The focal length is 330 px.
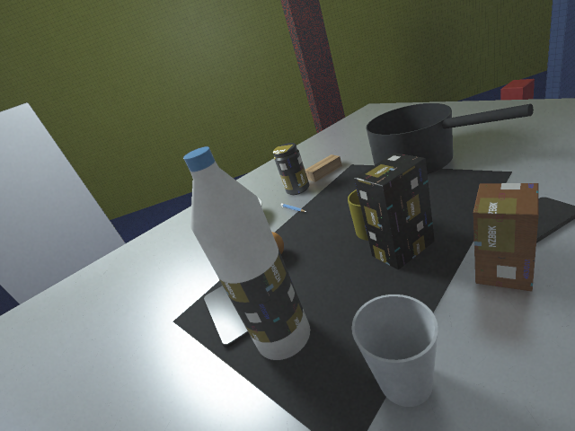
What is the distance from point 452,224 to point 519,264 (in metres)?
0.18

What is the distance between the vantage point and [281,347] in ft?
1.52

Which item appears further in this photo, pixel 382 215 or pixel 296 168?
pixel 296 168

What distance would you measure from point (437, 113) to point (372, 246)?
1.562ft

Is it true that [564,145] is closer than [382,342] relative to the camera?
No

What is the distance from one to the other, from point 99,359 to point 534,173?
909 millimetres

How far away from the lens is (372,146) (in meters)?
0.83

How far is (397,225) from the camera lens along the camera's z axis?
1.695ft

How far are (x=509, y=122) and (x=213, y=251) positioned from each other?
89.4 cm

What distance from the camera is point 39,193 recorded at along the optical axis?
1964mm

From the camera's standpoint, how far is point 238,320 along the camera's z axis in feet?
1.83

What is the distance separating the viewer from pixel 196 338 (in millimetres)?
565

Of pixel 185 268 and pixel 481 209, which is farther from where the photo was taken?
pixel 185 268

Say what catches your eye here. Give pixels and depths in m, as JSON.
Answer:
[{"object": "bottle", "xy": [245, 258], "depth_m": 0.385}, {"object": "jar", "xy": [291, 169], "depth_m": 0.865}, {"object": "pot", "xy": [429, 137], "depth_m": 0.739}, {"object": "cup", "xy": [397, 339], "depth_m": 0.406}]

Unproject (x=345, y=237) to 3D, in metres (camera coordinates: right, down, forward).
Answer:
(0.119, 0.045, 0.674)

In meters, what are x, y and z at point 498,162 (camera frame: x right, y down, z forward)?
(0.471, -0.117, 0.734)

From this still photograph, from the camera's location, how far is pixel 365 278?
22.03 inches

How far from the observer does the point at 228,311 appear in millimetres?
584
